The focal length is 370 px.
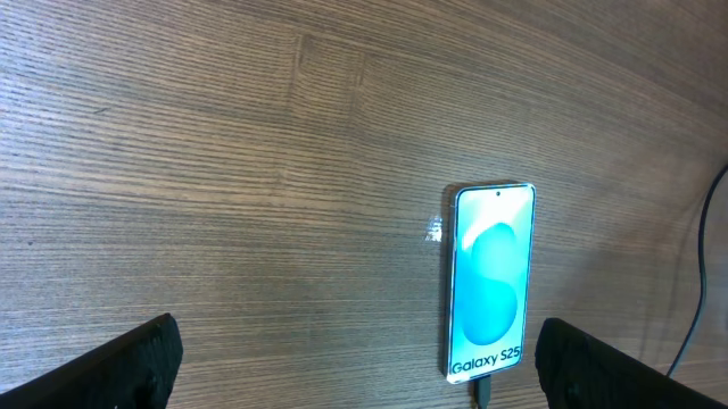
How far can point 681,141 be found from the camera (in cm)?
34.9

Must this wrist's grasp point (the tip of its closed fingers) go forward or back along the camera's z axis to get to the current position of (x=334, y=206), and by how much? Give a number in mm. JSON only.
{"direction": "forward", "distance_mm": 124}

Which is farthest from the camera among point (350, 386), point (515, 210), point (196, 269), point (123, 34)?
point (515, 210)

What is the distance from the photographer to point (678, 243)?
1.225ft

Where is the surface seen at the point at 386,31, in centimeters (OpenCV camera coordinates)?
(1.3, -10.2, 21.5)

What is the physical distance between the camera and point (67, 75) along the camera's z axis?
0.160 metres

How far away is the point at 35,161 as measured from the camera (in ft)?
0.526

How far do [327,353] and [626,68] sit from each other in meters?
0.325

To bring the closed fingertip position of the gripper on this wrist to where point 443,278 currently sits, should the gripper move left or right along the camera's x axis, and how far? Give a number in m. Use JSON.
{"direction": "right", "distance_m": 0.056}

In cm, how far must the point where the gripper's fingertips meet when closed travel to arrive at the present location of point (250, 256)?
12.5

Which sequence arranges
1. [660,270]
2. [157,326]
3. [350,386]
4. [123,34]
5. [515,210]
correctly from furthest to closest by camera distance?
[660,270] → [515,210] → [350,386] → [123,34] → [157,326]

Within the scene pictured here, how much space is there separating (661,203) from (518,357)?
0.214 meters

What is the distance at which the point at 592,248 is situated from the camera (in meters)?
0.319

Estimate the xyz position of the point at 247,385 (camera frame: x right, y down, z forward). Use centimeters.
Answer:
(-6.8, 10.6, 21.5)

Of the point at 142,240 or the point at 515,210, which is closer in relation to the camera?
the point at 142,240

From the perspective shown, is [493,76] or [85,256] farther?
[493,76]

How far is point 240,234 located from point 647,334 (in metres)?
0.418

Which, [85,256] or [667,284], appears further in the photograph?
[667,284]

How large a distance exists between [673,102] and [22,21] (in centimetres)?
46.4

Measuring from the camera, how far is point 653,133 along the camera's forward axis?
330 mm

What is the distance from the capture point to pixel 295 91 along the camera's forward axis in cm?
20.0

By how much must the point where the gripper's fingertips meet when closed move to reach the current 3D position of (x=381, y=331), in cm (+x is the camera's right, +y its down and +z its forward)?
(1.3, 5.0, 15.1)

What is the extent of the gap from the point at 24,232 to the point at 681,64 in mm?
491

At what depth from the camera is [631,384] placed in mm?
64

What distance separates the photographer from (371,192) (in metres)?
0.227

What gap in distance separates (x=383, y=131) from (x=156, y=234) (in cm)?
13.6

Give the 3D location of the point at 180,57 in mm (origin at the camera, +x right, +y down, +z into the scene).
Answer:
(-88, -71, 176)
